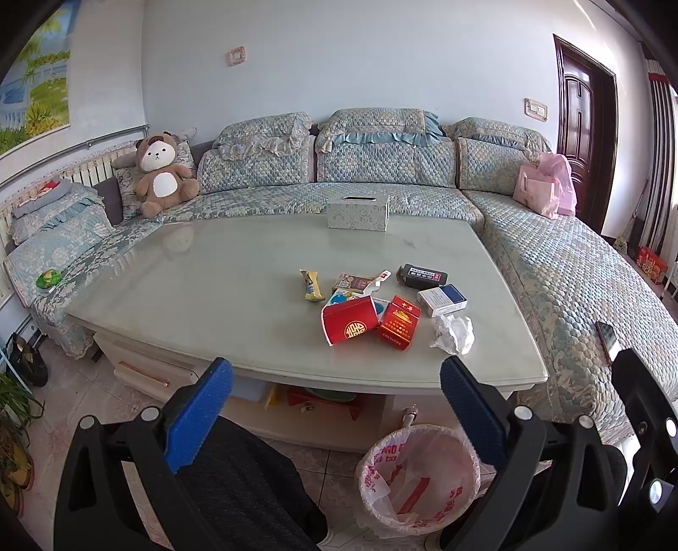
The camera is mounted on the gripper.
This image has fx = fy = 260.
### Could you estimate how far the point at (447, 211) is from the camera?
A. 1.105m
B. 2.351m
A

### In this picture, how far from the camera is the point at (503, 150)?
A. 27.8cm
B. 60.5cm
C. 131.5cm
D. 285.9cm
C

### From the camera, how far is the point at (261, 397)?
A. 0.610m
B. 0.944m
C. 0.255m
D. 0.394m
A

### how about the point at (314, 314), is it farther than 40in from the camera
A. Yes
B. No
B

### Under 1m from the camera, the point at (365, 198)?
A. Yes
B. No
A

